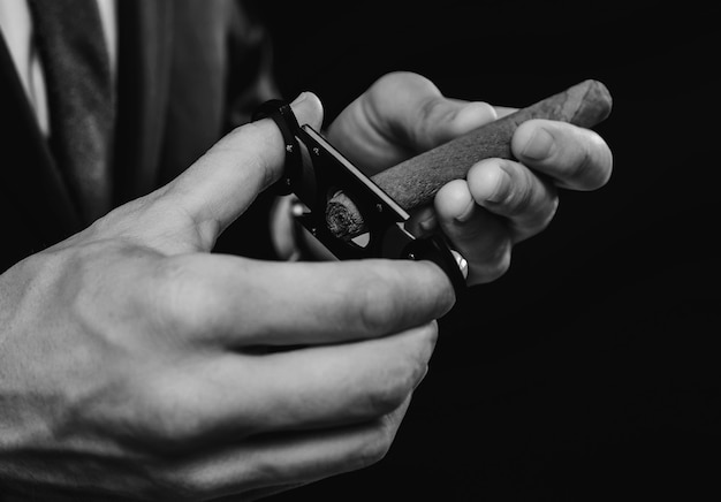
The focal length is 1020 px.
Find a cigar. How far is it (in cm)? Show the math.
Position in the image: (467, 153)
Edge pixels: (326, 220), (607, 89)
Size in the image = sqrt((607 - 326)^2 + (220 - 89)^2) = 310 px
True size ≈ 10.0 cm
Distance from the camera = focal length * true size / size in the image = 1020 * 10.0 / 310 = 32.9 cm
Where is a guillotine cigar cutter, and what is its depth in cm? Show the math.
Position in the image: (367, 198)
Edge pixels: (252, 118), (460, 293)
Size in the image = sqrt((460 - 252)^2 + (293 - 118)^2) = 272 px
True size ≈ 7.8 cm
Distance from the camera = focal length * true size / size in the image = 1020 * 7.8 / 272 = 29.2 cm
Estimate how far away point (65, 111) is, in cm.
41.2
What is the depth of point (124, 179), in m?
0.442
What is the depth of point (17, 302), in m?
0.266
